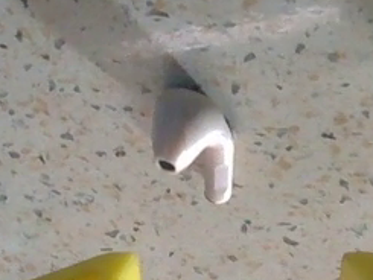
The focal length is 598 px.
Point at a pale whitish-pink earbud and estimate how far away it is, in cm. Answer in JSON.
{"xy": [195, 140], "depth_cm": 11.9}
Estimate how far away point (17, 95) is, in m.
0.131
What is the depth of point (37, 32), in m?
0.120
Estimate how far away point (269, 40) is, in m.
0.113
